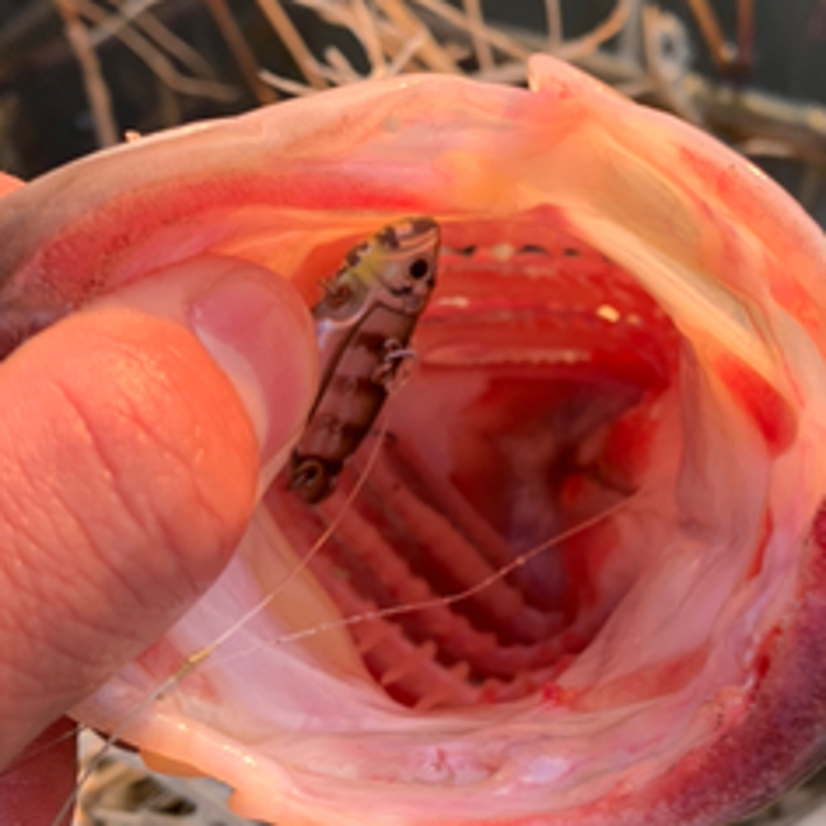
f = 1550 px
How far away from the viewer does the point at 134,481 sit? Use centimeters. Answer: The point at 134,481 sits about 13.2 cm away.
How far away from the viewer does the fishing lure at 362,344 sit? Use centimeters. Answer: The fishing lure at 362,344 sits about 16.6 cm away.
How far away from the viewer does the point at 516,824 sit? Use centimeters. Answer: The point at 516,824 sits about 14.5 cm away.
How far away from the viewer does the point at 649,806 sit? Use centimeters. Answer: The point at 649,806 sits about 14.4 cm away.
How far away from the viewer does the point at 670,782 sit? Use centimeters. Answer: The point at 670,782 sits about 14.4 cm away.
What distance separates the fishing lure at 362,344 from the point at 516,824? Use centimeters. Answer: About 5.2 cm, straight-line.
